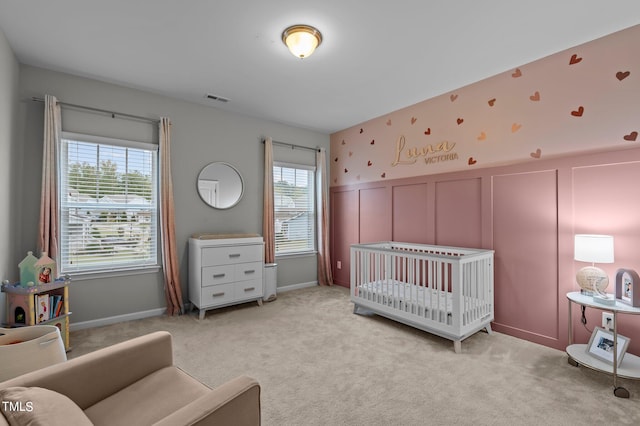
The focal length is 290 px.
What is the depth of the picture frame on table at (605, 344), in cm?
208.8
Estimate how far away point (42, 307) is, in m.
2.338
